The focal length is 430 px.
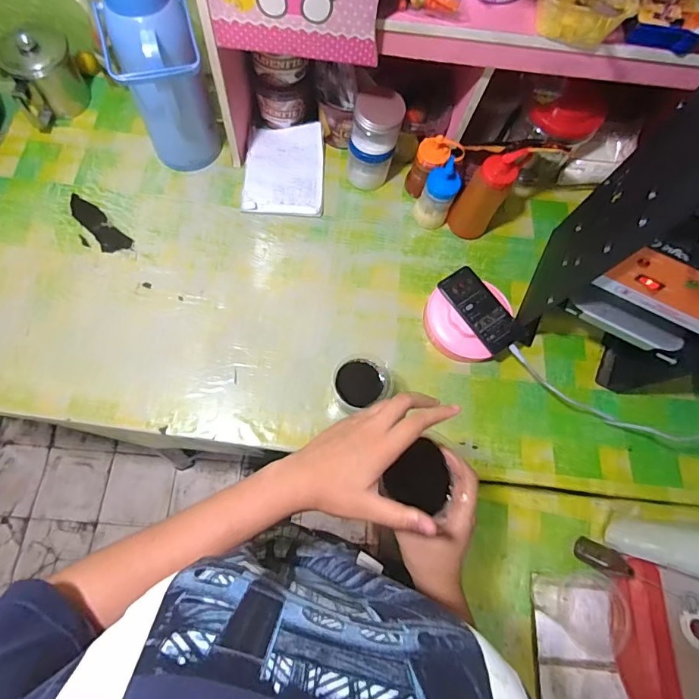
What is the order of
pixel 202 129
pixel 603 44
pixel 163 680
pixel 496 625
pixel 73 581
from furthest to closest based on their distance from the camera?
pixel 202 129 → pixel 496 625 → pixel 603 44 → pixel 73 581 → pixel 163 680

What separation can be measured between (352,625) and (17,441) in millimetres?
1564

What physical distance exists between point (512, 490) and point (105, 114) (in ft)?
3.611

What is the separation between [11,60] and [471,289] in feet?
3.181

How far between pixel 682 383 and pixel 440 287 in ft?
1.678

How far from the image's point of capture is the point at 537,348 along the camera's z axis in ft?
2.692

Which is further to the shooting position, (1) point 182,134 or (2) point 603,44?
(1) point 182,134

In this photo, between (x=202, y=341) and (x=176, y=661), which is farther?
(x=202, y=341)

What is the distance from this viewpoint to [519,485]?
75.5cm

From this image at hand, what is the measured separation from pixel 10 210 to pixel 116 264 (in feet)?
0.838

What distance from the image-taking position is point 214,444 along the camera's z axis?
0.713 m

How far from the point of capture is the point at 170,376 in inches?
28.63

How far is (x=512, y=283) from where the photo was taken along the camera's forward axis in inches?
33.12

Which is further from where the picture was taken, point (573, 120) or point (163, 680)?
point (573, 120)

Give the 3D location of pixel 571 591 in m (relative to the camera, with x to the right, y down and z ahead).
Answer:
(0.332, 0.357, 0.724)

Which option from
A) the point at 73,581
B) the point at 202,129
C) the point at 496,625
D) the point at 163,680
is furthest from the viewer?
the point at 202,129

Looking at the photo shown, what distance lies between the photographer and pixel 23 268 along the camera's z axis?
0.758 metres

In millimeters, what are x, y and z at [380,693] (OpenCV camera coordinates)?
(14, 168, 239)

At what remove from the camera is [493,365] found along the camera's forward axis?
79.0cm

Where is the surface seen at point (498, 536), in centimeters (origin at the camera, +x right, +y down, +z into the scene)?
(23.2, 28.6, 73.7)

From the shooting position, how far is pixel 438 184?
77.0 centimetres

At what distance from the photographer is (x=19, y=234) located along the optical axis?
77.5 centimetres

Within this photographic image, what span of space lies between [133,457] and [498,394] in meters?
1.186
